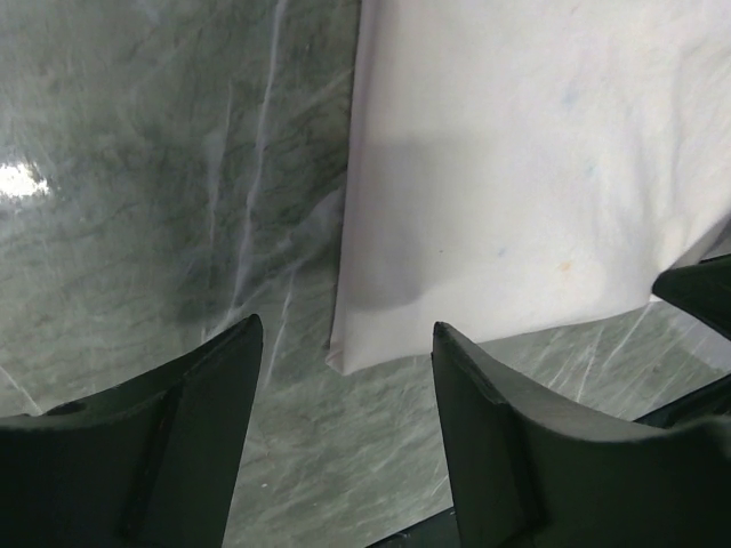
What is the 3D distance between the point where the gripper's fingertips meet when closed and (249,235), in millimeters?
45

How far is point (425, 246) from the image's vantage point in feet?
0.593

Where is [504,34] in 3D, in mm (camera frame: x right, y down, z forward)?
(47, -81, 149)

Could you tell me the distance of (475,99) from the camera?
0.517ft

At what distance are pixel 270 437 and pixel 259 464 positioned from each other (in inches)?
0.72

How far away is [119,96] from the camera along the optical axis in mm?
114

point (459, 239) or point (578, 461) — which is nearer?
point (578, 461)

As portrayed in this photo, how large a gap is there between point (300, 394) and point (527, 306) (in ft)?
0.394

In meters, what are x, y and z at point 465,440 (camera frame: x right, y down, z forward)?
(0.023, 0.038, 0.103)

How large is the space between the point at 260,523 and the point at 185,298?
156 mm

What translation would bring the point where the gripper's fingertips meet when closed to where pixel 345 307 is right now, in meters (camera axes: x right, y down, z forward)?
(-0.002, -0.005, 0.033)

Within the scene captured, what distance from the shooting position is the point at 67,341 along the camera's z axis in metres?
0.142

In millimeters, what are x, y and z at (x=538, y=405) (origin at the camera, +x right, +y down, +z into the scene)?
(32, 23, 80)

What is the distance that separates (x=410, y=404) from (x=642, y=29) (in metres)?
0.197

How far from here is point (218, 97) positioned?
0.406 feet

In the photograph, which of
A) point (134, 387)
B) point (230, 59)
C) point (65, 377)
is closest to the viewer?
point (134, 387)

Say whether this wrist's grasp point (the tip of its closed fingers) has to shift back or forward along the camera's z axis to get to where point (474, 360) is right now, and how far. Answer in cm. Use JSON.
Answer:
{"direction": "back", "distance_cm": 4.1}

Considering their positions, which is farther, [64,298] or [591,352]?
[591,352]

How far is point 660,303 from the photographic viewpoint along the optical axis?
1.009 feet

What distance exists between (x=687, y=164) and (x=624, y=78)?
0.079 metres

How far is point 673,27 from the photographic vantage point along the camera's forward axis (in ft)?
0.565

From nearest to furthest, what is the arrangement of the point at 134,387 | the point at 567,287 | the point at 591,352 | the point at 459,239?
the point at 134,387 < the point at 459,239 < the point at 567,287 < the point at 591,352

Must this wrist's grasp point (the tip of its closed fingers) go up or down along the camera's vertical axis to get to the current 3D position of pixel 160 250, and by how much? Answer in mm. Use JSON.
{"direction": "up", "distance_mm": 26}

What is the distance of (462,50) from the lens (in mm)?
147

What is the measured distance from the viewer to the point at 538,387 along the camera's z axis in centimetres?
9.2

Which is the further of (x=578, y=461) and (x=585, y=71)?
(x=585, y=71)

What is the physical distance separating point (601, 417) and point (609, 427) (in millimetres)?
11
